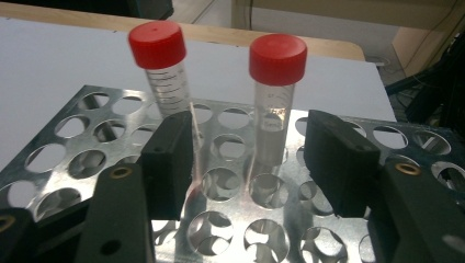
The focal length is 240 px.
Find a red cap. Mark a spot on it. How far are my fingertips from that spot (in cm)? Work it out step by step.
Where the fingertips would meet: pixel (251, 145), depth: about 11.2 cm
Red cap: pixel (278, 49), depth: about 8.4 cm
Ahead = object depth - fingertip depth = 8.4 - 11.2 = -2.8 cm
Right of the fingertips: about 0.7 cm
Down from the fingertips: about -3.5 cm
Total distance = sqrt(ahead^2 + right^2 + down^2) = sqrt((-2.8)^2 + 0.7^2 + (-3.5)^2) = 4.5 cm
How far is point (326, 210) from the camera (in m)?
0.106
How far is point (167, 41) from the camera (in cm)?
8.7
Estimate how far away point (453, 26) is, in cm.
115.8
